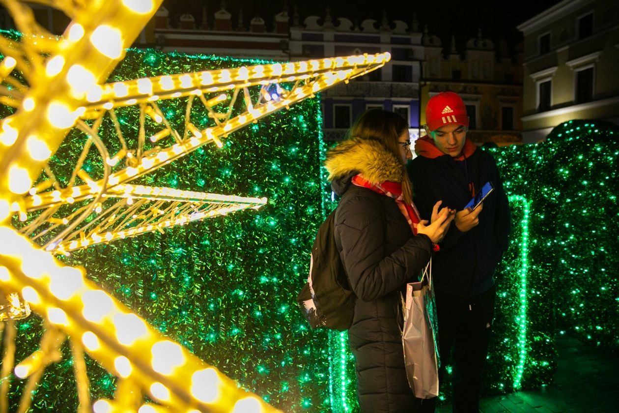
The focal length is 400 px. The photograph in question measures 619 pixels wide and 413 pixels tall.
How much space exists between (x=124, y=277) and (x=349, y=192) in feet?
5.48

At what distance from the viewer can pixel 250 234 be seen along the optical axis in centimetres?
292

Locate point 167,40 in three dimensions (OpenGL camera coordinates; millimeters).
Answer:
(-7222, 8448, -20578)

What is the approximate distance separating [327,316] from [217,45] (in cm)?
2151

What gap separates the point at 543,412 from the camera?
11.6 ft

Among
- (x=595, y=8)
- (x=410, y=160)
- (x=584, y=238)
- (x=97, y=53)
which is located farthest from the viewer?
(x=595, y=8)

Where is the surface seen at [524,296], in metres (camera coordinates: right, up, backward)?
(2.07, -0.86, -3.89)

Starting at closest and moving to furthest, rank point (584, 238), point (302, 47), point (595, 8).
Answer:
point (584, 238) → point (595, 8) → point (302, 47)

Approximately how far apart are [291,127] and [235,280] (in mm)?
1193

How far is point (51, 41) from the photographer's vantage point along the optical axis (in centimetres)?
65

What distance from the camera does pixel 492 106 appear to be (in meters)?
25.5

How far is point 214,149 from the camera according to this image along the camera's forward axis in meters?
2.81

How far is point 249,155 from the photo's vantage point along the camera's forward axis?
9.48 ft

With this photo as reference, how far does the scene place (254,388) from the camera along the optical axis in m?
2.97

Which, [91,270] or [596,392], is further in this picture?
[596,392]

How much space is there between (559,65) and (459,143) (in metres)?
22.1

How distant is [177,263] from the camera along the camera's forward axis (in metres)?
2.75

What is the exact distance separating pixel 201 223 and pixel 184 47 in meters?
20.6

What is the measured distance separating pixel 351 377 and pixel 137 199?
2.51m

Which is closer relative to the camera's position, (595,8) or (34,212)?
(34,212)

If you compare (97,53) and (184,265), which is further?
(184,265)

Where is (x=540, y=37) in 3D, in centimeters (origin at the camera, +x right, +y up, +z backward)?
(1223, 898, -2142)

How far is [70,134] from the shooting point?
243 centimetres
